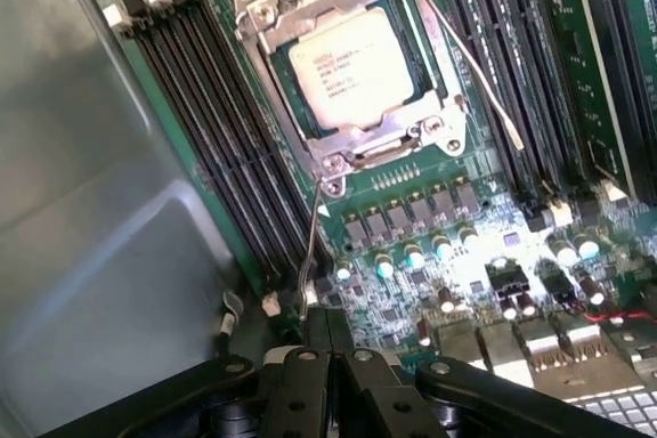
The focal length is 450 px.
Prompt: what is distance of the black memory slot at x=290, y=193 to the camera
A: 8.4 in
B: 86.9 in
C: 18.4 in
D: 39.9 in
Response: A

